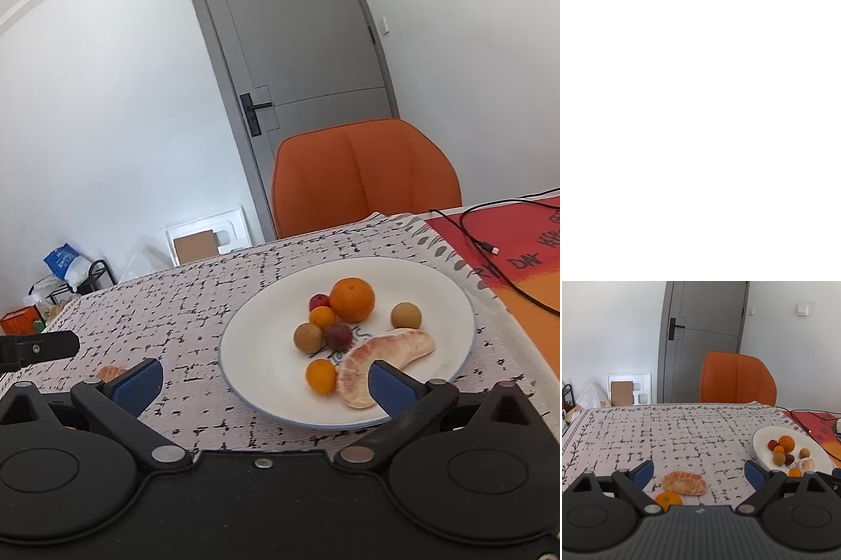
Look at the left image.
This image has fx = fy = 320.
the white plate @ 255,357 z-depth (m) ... 0.259
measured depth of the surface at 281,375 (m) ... 0.250
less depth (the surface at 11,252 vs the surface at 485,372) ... surface at 485,372
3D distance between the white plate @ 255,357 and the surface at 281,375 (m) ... 0.026
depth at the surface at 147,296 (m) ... 0.472
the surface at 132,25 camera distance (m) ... 1.185
